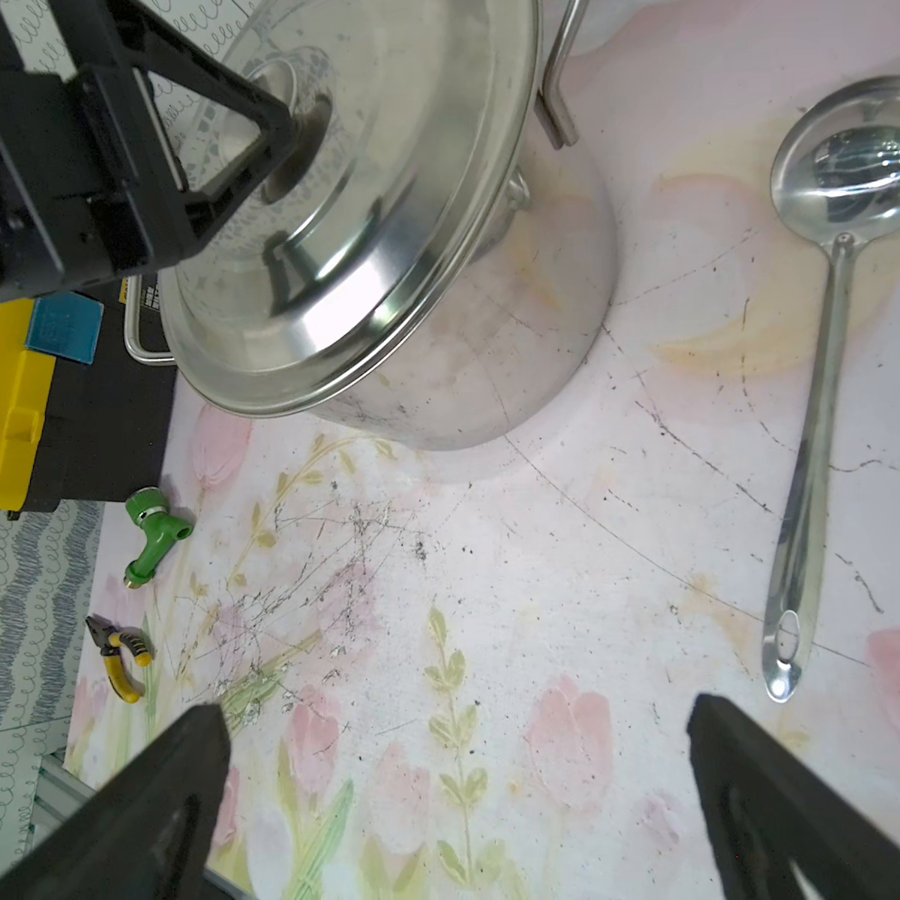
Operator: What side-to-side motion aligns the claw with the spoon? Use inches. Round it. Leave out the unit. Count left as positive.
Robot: -8
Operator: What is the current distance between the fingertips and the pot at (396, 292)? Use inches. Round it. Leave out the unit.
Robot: 6
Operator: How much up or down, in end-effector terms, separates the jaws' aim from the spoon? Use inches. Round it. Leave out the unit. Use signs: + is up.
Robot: +4
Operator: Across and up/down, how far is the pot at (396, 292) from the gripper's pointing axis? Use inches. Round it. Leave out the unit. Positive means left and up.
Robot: +1, +2
